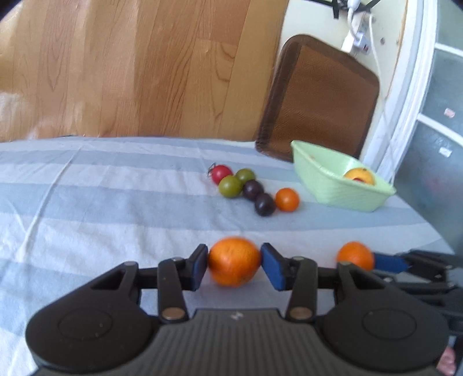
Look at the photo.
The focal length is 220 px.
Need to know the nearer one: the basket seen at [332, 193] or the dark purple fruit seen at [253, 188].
The dark purple fruit

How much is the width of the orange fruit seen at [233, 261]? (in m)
0.035 metres

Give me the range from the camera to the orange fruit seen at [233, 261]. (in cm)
13.3 centimetres

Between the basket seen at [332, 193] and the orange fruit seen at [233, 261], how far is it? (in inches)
8.5 inches

